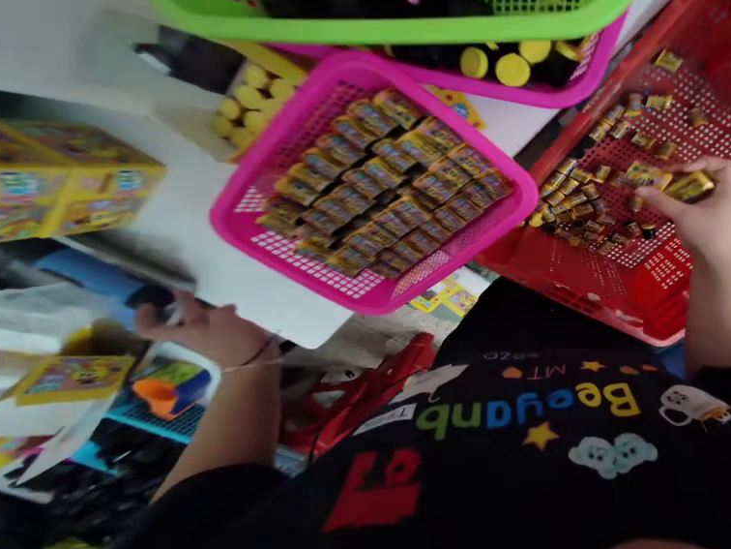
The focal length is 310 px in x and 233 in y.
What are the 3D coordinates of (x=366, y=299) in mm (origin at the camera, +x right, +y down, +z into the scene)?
(1, 49, 530)

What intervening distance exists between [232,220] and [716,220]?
0.56 meters

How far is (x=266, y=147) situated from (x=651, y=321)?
0.64 meters

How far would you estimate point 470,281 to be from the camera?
1.02 metres

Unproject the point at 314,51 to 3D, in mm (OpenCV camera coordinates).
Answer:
(-49, -272, 330)

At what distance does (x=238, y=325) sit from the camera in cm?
51.3

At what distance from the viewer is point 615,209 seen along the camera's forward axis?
0.51 metres

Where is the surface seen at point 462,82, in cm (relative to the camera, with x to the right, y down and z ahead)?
(7.4, -24.0, 27.5)

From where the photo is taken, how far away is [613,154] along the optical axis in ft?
1.52

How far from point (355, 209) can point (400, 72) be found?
21.2 centimetres

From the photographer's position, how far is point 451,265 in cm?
40.8

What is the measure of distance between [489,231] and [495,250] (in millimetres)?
123

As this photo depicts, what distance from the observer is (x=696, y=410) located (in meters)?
0.14

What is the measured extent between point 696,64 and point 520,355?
0.71 meters

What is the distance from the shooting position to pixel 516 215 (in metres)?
0.32

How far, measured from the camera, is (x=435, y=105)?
0.961ft

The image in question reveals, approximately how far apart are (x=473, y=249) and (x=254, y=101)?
333 mm

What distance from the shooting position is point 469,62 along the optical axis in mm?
266
